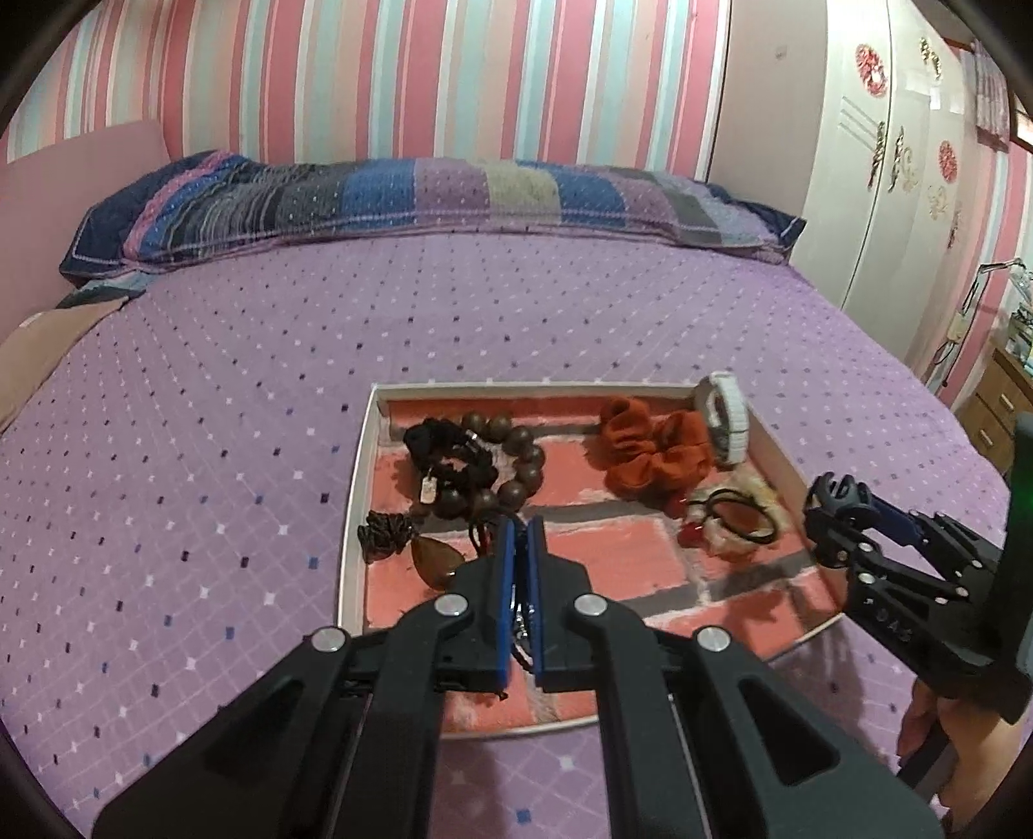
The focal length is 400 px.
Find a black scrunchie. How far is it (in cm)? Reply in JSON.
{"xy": [432, 441], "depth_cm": 25.2}
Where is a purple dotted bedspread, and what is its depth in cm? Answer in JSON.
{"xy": [249, 426], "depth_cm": 29.5}
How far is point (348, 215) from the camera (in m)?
0.717
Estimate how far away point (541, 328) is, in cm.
45.8
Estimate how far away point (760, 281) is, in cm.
79.5
